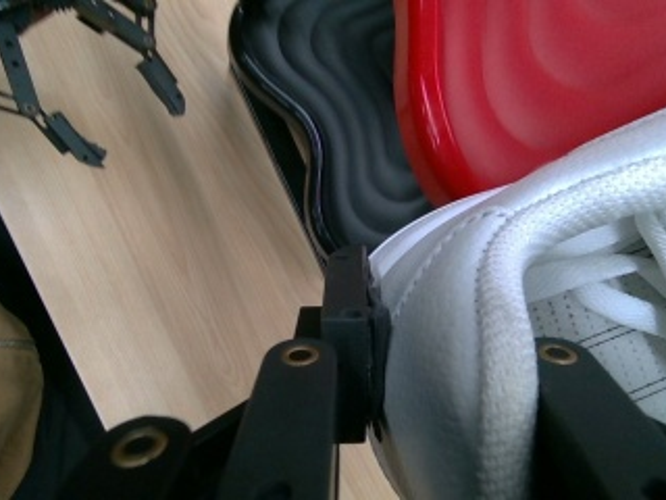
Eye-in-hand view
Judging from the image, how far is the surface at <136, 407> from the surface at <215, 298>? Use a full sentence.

The surface at <215, 298> lies at a distance from the surface at <136, 407> of about 12.1 cm.

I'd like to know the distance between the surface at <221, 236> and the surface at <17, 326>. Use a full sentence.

Measured in 3D, the distance from the surface at <221, 236> to the surface at <17, 326> is 22.0 cm.

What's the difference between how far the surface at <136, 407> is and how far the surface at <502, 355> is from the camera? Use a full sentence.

The camera's distance to the surface at <136, 407> is greater than its distance to the surface at <502, 355> by 36.9 cm.

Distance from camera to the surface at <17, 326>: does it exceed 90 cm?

nope

